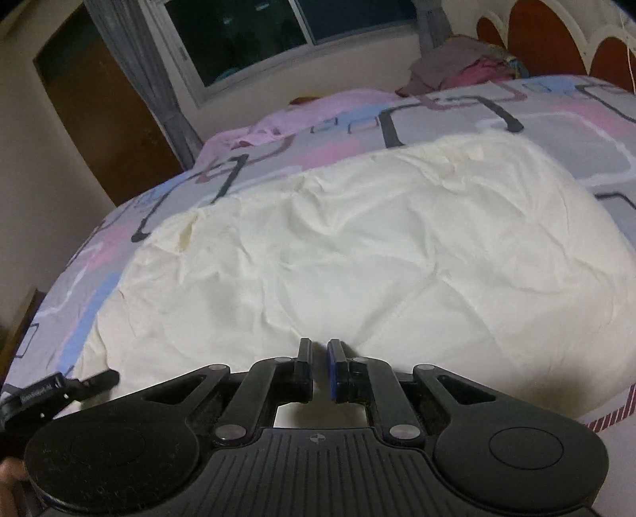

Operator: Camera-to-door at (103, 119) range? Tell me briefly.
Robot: The door at (103, 119) sits about 1.67 meters away.
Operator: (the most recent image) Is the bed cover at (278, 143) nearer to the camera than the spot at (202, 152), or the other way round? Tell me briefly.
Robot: the bed cover at (278, 143)
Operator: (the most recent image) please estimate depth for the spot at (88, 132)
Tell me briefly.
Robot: I'd estimate 1.74 meters.
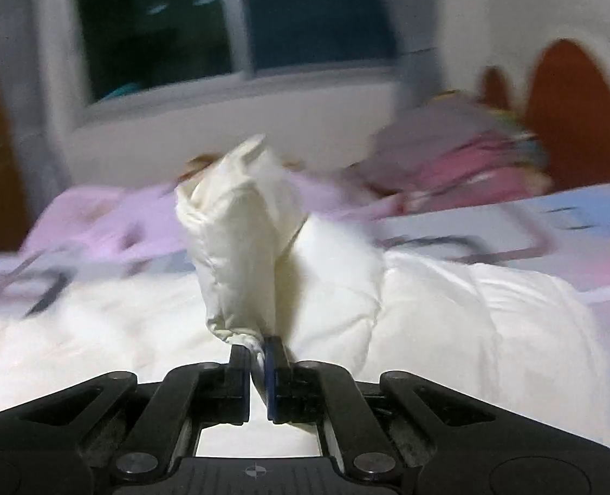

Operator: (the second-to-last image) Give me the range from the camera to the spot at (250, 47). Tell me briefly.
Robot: I'd say 1.54 meters.
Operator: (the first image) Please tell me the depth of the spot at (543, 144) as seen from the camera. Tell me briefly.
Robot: Approximately 0.33 meters.
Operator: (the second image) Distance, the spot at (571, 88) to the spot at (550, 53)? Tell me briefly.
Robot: roughly 0.19 meters
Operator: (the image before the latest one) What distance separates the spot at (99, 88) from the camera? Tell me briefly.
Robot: It's roughly 1.48 meters from the lens.
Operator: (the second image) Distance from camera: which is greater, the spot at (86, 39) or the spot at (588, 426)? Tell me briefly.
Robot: It's the spot at (86, 39).
